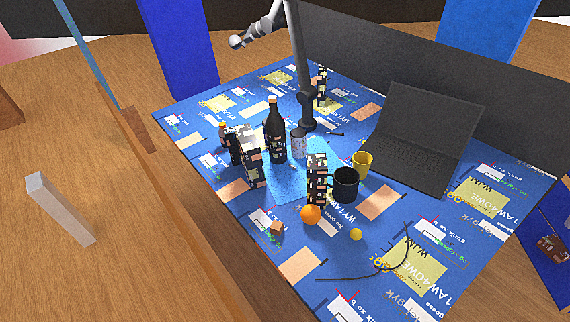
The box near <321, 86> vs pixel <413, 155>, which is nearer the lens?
pixel <413, 155>
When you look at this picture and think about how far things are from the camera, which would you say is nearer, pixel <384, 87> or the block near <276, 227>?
block near <276, 227>
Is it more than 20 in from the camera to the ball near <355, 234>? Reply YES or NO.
YES.
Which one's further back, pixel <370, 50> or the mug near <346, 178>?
pixel <370, 50>
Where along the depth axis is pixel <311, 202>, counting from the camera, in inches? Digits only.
39.9
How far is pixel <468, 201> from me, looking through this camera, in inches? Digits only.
40.6
